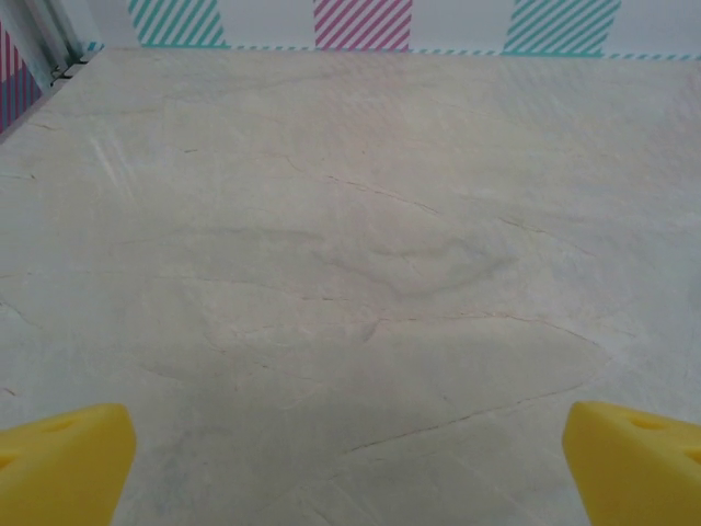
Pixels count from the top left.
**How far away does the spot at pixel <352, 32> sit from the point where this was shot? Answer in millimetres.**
I'd estimate 393mm.

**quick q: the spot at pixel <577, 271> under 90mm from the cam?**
Nope

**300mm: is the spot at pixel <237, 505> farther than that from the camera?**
Nope

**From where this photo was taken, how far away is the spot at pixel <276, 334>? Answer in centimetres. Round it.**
It's 19cm away.

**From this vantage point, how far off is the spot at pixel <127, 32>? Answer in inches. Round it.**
It's roughly 16in from the lens.

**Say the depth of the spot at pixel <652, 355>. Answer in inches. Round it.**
Around 7in.

